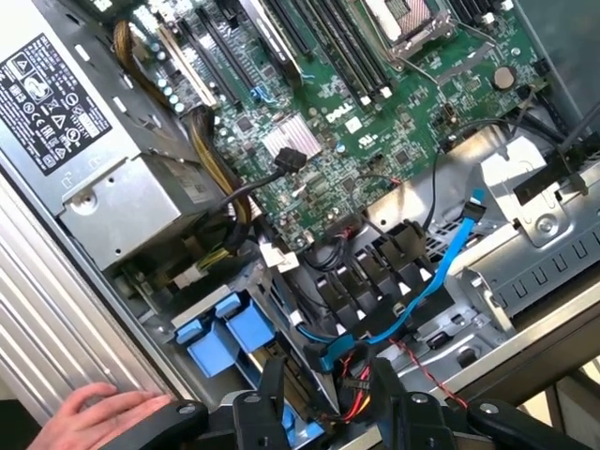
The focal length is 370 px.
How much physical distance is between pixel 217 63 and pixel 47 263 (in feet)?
0.931

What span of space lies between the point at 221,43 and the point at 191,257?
20.3 centimetres

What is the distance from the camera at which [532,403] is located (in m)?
0.429

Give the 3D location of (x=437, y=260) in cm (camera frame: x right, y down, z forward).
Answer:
(12.4, 2.8, 33.0)

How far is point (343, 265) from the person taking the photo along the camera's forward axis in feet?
1.072

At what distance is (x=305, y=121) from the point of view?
362 millimetres

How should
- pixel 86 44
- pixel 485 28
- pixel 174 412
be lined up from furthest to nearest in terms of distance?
pixel 485 28
pixel 86 44
pixel 174 412

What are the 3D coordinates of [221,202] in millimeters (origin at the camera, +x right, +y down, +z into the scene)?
(-60, -21, 287)

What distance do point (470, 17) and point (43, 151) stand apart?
0.376 m

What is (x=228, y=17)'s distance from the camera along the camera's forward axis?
345 mm

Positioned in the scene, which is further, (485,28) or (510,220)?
(485,28)

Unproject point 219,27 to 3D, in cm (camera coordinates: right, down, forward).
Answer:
(-7.6, -19.2, 34.8)

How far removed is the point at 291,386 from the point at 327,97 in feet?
0.862

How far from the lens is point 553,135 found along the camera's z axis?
1.203 ft

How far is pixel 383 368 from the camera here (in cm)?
12.1

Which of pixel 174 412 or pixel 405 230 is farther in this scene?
pixel 405 230

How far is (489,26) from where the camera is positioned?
0.349 metres

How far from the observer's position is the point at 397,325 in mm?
274

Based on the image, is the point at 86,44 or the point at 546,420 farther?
the point at 546,420

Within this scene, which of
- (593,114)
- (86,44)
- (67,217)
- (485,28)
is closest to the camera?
(67,217)

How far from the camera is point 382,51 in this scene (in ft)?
1.157

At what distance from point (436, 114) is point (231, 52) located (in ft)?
0.681

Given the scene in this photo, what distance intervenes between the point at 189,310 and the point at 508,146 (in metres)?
0.268
